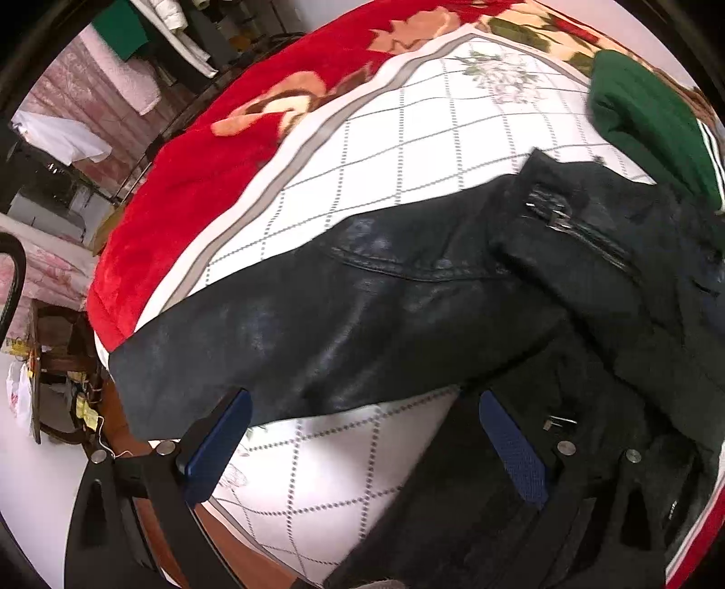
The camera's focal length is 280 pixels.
greater camera distance (the spot at pixel x=341, y=166, the spot at pixel x=392, y=223): the spot at pixel x=341, y=166
black leather jacket pixel: x=363, y=317
distance between the spot at pixel x=195, y=112 and the spot at pixel x=464, y=279: 160 cm
